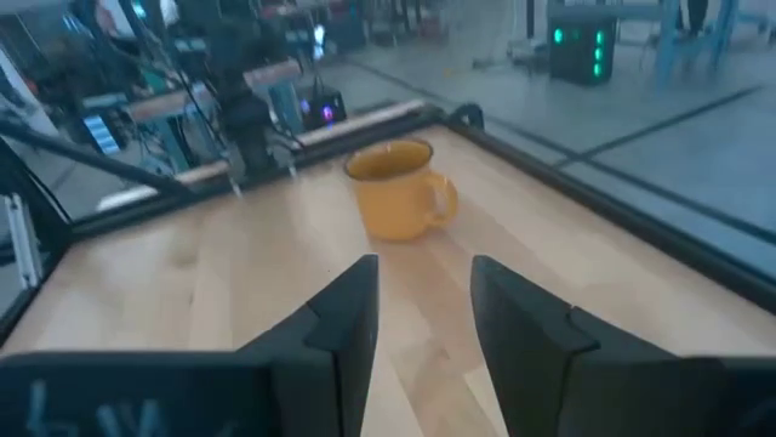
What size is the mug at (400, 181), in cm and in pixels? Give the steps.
True span ≈ 12.9 cm
Endpoints: (387, 142), (419, 235)
Span in the image = sqrt((419 - 387)^2 + (235 - 142)^2) = 98 px
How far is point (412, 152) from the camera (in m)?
0.493
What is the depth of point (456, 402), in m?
0.300
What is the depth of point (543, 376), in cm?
6.9
